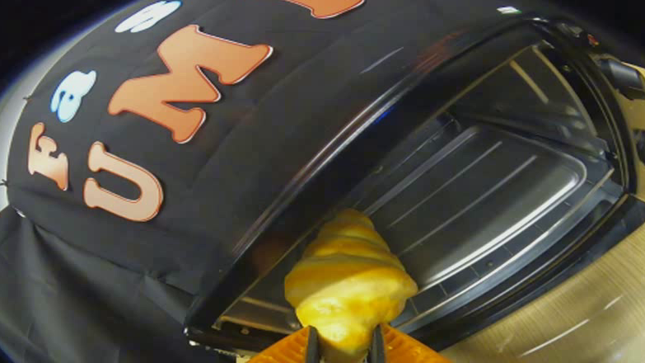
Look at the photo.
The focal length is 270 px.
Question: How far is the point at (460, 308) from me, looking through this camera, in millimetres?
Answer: Maybe 165 millimetres.

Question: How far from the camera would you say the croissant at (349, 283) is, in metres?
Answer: It's 0.129 metres away.

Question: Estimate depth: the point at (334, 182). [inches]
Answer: Approximately 4.7 inches.

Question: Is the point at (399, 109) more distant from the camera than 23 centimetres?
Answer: Nope

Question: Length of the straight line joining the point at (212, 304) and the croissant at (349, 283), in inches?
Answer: It comes to 3.6 inches.

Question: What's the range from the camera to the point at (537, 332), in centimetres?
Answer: Somewhere near 12.4 centimetres.

